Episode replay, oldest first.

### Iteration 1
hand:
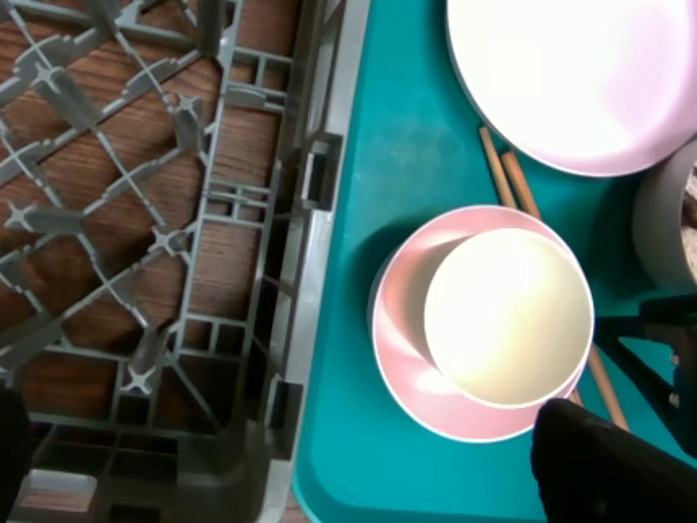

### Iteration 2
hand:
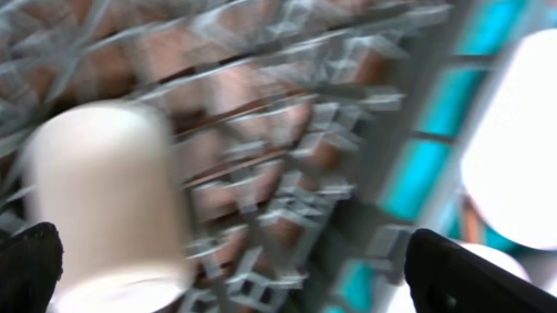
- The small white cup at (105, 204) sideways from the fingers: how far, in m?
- left: 0.052 metres
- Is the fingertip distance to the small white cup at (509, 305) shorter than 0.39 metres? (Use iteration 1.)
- yes
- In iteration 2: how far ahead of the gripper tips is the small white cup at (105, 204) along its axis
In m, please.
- 0.045 metres
